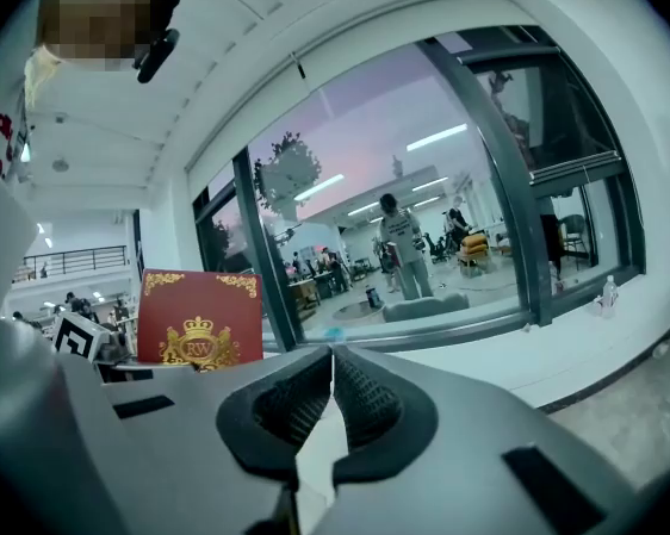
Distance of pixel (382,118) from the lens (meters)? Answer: around 1.047 meters
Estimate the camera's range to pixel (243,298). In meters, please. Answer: around 0.252 meters
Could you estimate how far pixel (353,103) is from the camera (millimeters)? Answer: around 1080 millimeters
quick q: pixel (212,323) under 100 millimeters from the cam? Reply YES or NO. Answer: NO
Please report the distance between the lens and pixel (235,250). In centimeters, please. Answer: around 162.6 centimeters
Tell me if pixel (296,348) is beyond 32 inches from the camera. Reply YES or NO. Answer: YES
